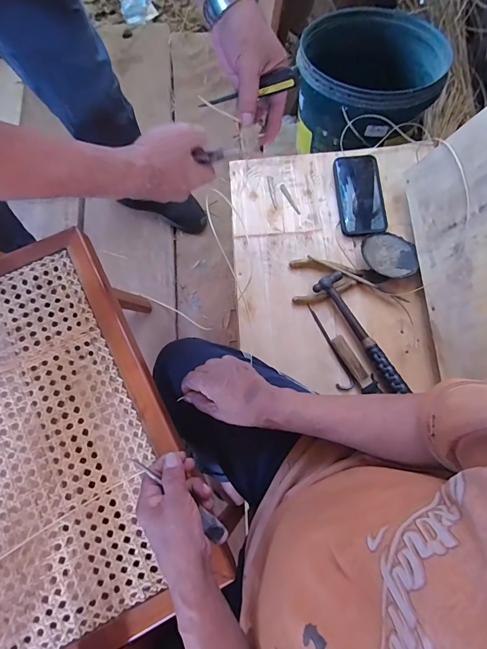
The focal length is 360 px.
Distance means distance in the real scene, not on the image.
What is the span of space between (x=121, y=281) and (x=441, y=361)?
0.79 meters

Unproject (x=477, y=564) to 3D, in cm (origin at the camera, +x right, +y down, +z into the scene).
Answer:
(13.4, 13.7, 20.8)

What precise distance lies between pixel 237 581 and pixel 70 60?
855 mm

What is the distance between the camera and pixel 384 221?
66.2 cm

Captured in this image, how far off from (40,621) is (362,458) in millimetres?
401

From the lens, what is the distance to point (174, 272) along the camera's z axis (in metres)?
1.01

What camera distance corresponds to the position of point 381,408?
384 millimetres

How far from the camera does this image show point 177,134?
0.40 metres

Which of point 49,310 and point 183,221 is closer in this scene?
point 49,310

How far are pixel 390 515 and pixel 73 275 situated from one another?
475 millimetres

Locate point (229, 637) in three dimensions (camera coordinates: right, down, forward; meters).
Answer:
(-0.013, 0.292, 0.339)

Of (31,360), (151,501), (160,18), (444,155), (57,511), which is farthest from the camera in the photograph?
(160,18)

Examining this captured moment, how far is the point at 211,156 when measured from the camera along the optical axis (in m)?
0.46

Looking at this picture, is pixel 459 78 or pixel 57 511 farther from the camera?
pixel 459 78

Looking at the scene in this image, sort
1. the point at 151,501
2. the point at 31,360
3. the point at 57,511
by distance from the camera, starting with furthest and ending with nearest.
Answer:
the point at 31,360 → the point at 57,511 → the point at 151,501

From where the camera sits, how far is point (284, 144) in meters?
1.06

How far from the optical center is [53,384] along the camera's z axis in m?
0.47

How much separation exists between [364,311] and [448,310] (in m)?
0.13

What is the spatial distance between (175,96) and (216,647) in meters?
1.34

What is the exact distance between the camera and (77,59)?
650mm

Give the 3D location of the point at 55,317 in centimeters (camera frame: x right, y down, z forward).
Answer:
(-25.6, -0.9, 49.3)

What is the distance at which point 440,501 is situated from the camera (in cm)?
29.2

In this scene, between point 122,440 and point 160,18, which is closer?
point 122,440
